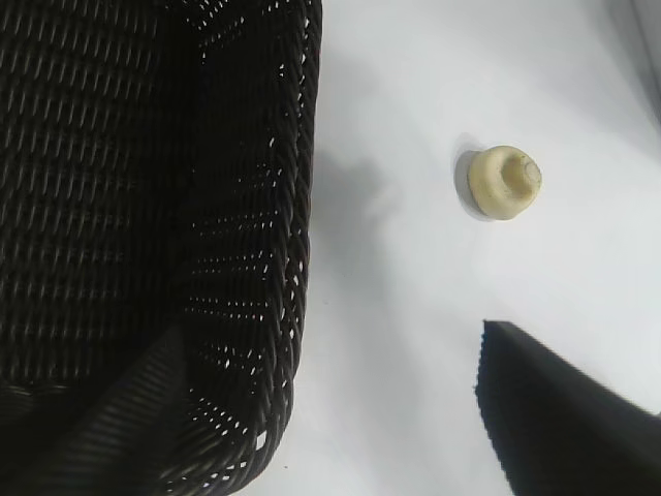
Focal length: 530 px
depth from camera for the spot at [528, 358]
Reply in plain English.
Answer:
Looking through the camera, the spot at [528, 358] is about 102 millimetres away.
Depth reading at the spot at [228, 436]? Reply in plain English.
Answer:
The picture puts the spot at [228, 436] at a depth of 241 millimetres.
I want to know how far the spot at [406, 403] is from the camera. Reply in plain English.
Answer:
Relative to the camera, the spot at [406, 403] sits at a depth of 444 millimetres.
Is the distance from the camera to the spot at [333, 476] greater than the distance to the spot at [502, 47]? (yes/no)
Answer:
no
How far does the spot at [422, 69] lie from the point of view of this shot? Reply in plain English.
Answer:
Along the camera's viewing axis, the spot at [422, 69] is 554 millimetres out.
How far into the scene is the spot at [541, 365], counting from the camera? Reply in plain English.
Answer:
The picture puts the spot at [541, 365] at a depth of 99 millimetres.
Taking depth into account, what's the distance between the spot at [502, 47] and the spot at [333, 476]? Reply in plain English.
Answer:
The vector from the spot at [502, 47] to the spot at [333, 476] has a length of 508 millimetres.
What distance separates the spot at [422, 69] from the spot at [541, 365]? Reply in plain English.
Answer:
The spot at [541, 365] lies at a distance from the spot at [422, 69] of about 497 millimetres.
